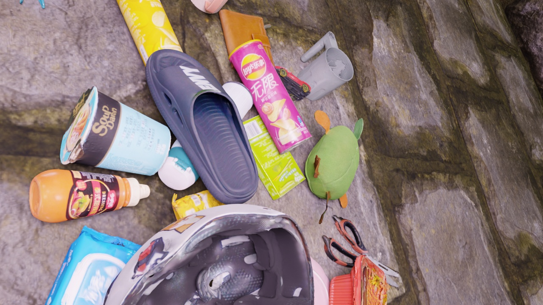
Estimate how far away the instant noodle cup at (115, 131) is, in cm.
54.6
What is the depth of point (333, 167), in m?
0.745
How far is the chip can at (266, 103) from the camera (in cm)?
73.2
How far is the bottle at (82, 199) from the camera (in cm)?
52.1
